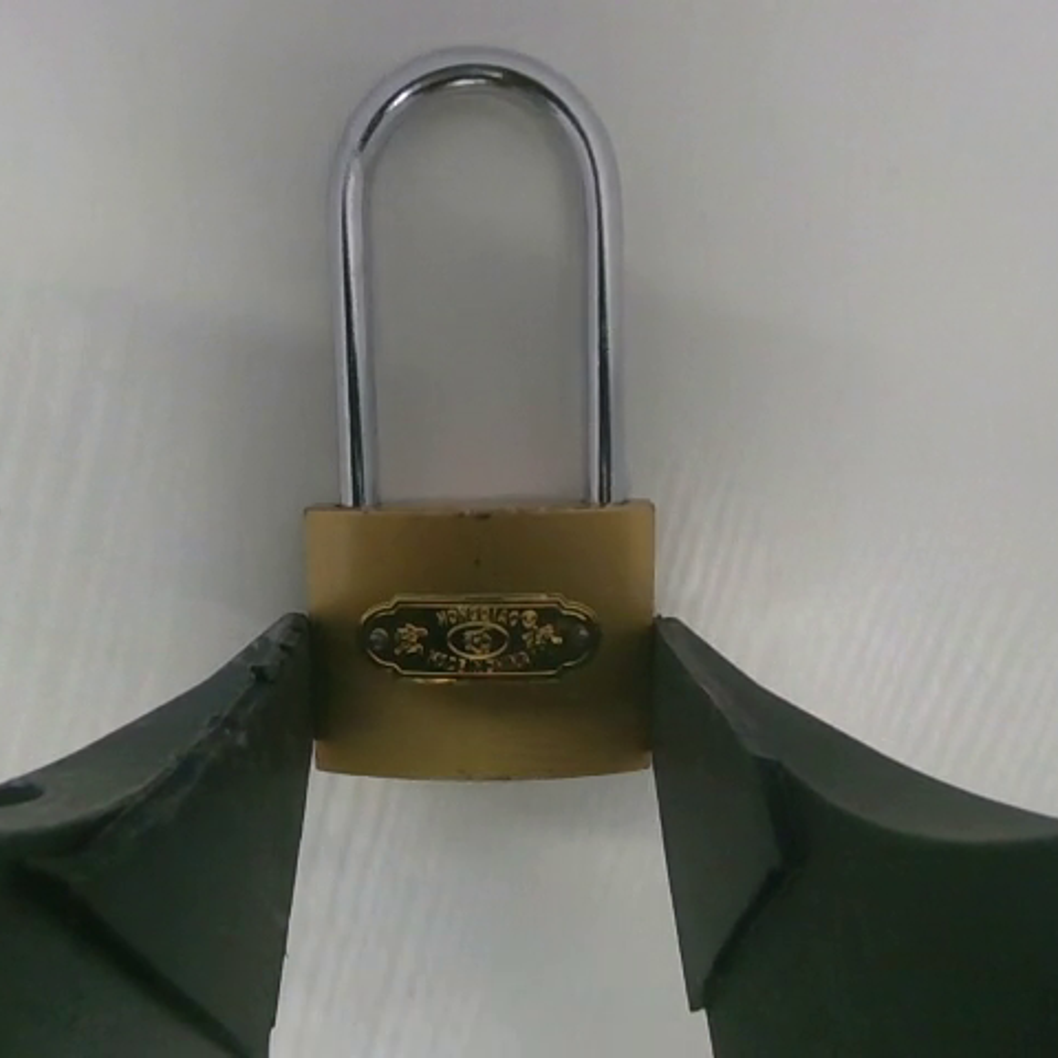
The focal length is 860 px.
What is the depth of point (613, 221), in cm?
13.9
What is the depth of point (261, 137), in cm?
13.5
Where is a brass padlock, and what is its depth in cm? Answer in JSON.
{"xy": [483, 629], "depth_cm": 13.3}
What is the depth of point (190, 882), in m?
0.08
